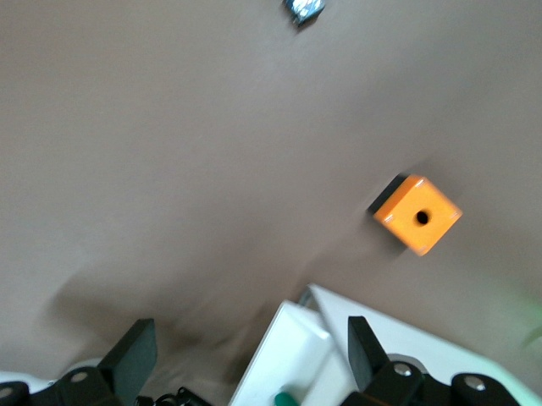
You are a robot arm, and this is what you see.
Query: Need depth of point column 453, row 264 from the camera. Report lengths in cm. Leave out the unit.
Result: 50.7
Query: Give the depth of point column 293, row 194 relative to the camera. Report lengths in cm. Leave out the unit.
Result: 46.5
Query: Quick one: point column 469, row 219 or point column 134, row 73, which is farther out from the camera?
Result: point column 469, row 219
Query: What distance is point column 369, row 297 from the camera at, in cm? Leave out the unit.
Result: 50.6
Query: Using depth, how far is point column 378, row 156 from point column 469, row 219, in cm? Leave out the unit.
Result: 17.6
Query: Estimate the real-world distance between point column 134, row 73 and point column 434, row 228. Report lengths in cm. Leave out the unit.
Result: 43.7
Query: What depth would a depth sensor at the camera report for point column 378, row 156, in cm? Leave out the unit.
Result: 46.3
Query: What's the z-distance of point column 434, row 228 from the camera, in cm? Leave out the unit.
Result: 42.4
